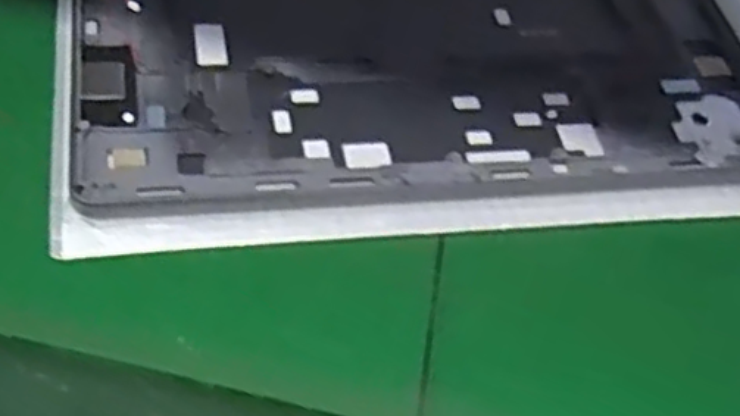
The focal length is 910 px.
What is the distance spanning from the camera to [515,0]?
368mm

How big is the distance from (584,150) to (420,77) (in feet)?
0.21

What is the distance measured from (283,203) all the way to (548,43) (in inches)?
5.23

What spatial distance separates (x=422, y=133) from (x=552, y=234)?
56mm

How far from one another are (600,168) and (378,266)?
0.09 m

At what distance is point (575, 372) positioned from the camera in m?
0.29

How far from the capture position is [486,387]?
0.27 m

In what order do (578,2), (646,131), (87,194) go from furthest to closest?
(578,2) → (646,131) → (87,194)

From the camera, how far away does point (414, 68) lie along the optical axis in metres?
0.34

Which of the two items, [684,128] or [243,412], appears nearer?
[243,412]

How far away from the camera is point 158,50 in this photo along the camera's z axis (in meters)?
0.32

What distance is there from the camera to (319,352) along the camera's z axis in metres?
0.27

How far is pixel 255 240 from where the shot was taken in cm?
28.2

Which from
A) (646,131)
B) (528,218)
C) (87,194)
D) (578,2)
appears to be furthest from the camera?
(578,2)

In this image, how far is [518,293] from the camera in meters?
0.29

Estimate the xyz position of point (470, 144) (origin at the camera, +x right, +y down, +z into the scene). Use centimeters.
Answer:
(3.5, -2.2, 32.0)

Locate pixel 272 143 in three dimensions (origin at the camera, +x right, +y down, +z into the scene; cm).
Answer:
(-3.2, -2.2, 30.4)

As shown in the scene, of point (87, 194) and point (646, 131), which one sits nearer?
point (87, 194)

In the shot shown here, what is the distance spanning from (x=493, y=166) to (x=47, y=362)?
0.519 feet

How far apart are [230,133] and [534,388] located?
12.6cm

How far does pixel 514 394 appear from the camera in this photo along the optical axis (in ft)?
0.90

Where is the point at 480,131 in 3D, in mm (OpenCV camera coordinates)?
(39, -27, 324)
